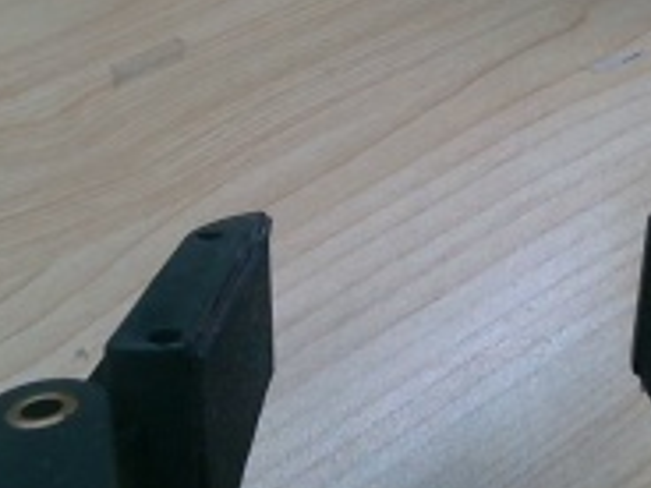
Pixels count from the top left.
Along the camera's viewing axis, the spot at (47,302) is 6.3 in out.
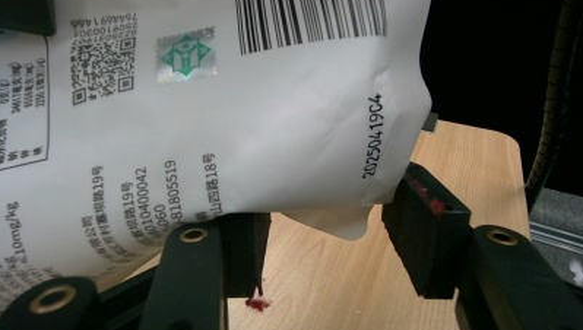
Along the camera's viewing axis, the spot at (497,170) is 11.5 in out.
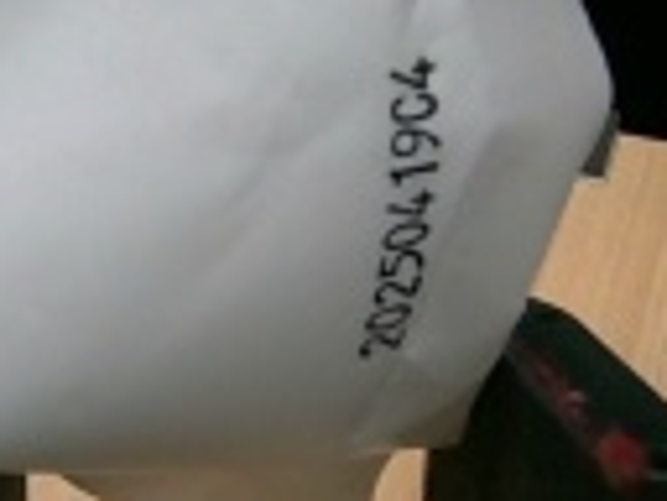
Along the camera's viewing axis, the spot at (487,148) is 2.7 in out.
